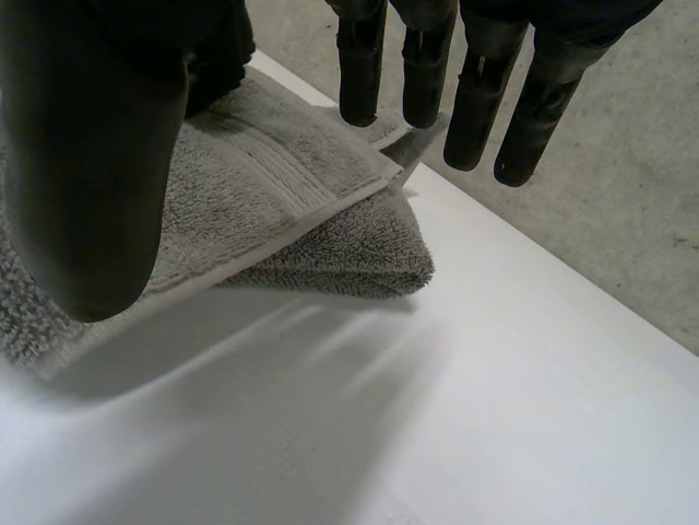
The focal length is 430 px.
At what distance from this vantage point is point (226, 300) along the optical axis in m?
0.28

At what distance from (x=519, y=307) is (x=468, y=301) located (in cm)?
7.4

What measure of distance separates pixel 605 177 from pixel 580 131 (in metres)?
0.07

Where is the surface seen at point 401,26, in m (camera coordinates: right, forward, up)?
(0.088, 0.673, 0.365)

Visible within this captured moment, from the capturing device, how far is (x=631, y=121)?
549 millimetres

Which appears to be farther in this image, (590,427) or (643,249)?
(643,249)

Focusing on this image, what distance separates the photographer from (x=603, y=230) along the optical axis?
592mm

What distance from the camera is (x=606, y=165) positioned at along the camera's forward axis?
0.57 metres

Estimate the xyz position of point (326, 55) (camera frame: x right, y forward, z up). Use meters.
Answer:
(-0.034, 0.748, 0.355)

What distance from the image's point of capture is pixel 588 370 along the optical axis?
40.9cm

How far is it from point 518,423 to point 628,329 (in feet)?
0.97

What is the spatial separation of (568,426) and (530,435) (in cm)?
4.7

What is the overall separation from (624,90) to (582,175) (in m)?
0.11

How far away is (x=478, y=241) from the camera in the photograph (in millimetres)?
543

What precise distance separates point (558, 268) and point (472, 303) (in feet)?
0.79

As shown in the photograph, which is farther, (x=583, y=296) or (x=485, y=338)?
(x=583, y=296)

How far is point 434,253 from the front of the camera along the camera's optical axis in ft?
1.52

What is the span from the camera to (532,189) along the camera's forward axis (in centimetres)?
62.6

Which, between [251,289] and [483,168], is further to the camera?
[483,168]

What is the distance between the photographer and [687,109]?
0.52 m

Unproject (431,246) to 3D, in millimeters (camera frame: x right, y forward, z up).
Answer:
(95, 473, 13)
